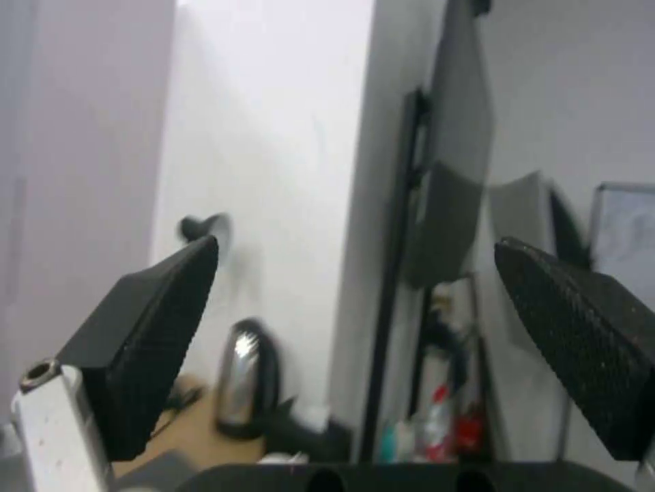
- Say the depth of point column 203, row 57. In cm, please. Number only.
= 113.9
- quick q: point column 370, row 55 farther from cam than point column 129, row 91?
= no
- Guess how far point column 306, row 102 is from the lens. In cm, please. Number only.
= 89.6
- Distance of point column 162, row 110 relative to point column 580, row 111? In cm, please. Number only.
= 244.4
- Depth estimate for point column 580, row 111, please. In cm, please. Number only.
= 213.7
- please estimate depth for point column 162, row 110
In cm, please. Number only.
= 120.6
